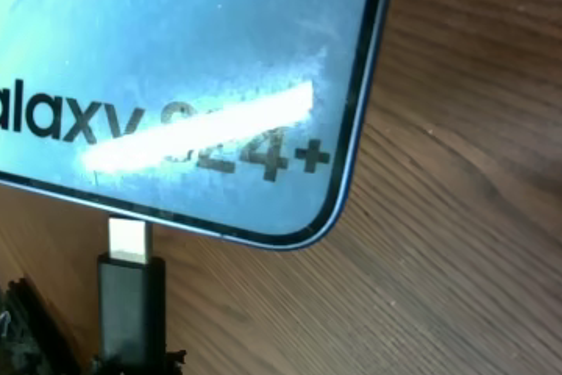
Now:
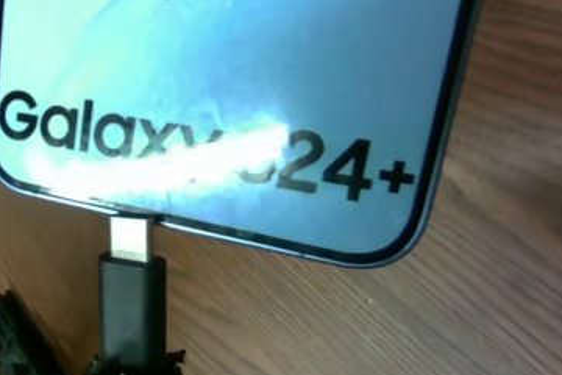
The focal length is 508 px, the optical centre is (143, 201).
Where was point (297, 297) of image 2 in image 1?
[315, 297]
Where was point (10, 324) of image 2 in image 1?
[23, 313]
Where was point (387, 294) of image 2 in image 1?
[411, 297]
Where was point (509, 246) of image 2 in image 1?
[549, 250]
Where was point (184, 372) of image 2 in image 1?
[192, 371]
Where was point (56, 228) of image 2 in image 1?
[69, 218]
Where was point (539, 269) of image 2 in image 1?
out of view
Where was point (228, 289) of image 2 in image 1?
[243, 286]
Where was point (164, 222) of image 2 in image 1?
moved
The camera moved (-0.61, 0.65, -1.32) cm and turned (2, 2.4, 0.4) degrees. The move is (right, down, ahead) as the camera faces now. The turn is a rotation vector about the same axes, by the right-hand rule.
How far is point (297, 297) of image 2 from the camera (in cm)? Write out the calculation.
Match in image 1: (315, 297)
Lens distortion: small
With the camera's turn undone = (315, 297) rotated by (-2, -2.4, -0.4) degrees = (293, 313)
Parallax in y = 313 - 297 = 16 px
Pixels from centre = 313 - 201 = 112 px
Depth = (focal length * move down - pixels from centre * move ahead) / parallax = (508 * 0.65 - 112 * (-1.32)) / 16 = (330.2 - (-147.84)) / 16 = 478.04 / 16 = 29.9 cm
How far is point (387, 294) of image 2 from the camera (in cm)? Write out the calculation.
Match in image 1: (411, 297)
Lens distortion: small
With the camera's turn undone = (411, 297) rotated by (-2, -2.4, -0.4) degrees = (387, 312)
Parallax in y = 312 - 294 = 18 px
Pixels from centre = 312 - 201 = 111 px
Depth = (focal length * move down - pixels from centre * move ahead) / parallax = (508 * 0.65 - 111 * (-1.32)) / 18 = (330.2 - (-146.52)) / 18 = 476.72 / 18 = 26.5 cm
